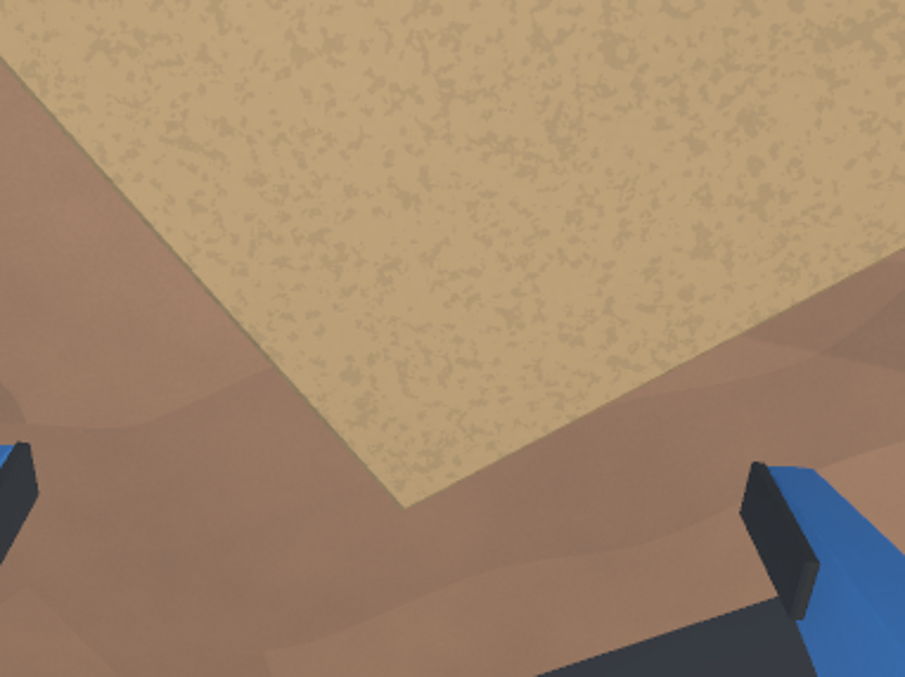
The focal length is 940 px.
<question>How far should the hand move laterally to line up with the box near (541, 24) (centimetres)? Just the number. Positive means right.</question>
<answer>1.0</answer>
<question>what's the in-plane offset to point (1, 235) from the tool tip's line
Measure in centimetres. Just the number. Positive means right and down.</question>
<answer>-6.6, -0.1</answer>
<question>Would the gripper have to move left or right to meet point (249, 597)?</question>
<answer>left</answer>
<question>How far must you still advance to be level with point (1, 235) (centimetres)? Just the number.</question>
<answer>6.3</answer>
<question>The box — depth (centimetres)? Just the number.</question>
<answer>6.2</answer>
